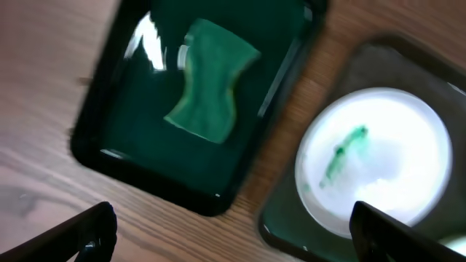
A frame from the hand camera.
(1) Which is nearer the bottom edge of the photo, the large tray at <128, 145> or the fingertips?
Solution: The fingertips
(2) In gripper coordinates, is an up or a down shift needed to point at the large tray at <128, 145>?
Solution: Down
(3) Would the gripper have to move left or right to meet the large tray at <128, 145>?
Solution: Left
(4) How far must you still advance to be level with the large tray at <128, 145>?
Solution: 17.8 cm
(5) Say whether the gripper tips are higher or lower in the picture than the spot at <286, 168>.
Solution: Lower
